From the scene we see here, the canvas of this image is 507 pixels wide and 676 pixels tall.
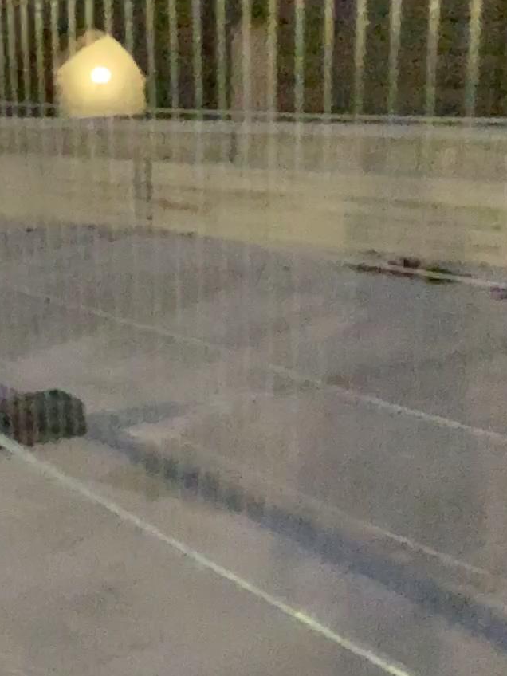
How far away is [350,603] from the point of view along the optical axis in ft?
11.3

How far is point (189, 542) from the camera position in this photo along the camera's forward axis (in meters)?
3.90

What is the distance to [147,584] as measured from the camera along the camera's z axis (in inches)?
142

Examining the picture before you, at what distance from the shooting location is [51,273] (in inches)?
157

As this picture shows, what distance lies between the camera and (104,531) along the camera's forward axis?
400cm

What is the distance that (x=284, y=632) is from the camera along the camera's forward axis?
3.31 m
